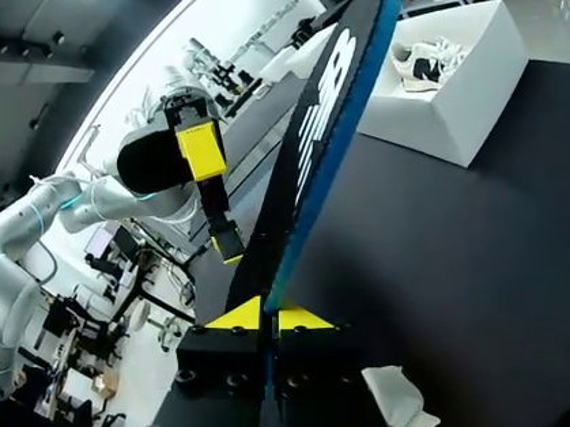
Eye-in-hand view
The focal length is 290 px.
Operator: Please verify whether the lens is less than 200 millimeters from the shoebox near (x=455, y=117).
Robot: no
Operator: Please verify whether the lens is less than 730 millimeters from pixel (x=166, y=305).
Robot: no
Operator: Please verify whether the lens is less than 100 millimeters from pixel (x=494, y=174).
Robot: no
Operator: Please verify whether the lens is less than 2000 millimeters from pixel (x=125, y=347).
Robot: no
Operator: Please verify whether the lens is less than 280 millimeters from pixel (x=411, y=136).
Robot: no
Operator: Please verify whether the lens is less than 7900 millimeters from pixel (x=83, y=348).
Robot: yes
